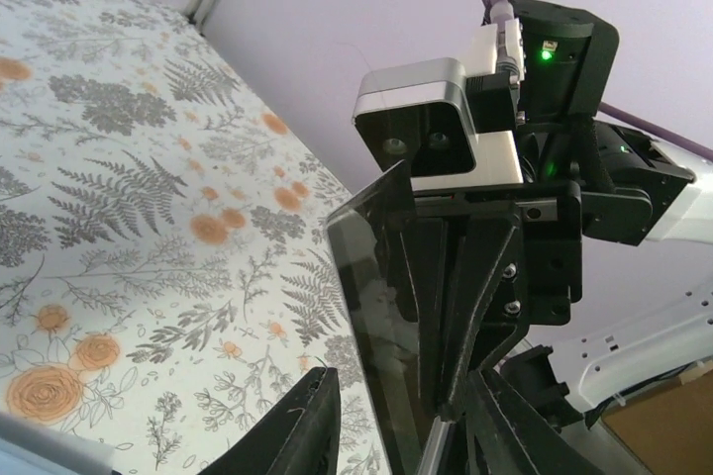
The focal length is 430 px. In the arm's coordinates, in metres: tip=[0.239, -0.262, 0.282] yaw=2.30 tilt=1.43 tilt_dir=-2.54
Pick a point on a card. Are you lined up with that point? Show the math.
Card: pixel (376, 316)
Where the gripper would land, going straight down: below the picture
Error right in the picture ≈ -0.009 m
Error up in the picture ≈ 0.017 m
Picture right, in the arm's axes = (cos(yaw), sin(yaw)) = (cos(2.30), sin(2.30)) = (-0.666, 0.746)
Picture up, in the arm's axes = (-sin(yaw), cos(yaw)) = (-0.746, -0.666)
Move = error right × picture right + error up × picture up = -0.009 × (-0.666, 0.746) + 0.017 × (-0.746, -0.666) = (-0.007, -0.018) m
Goal = tip + move = (0.239, -0.262) + (-0.007, -0.018) = (0.232, -0.280) m
Distance to move = √((-0.007)² + (-0.018)²) = 0.019 m
Lined up (within 0.02 m)? 0.019 < 0.02, so yes
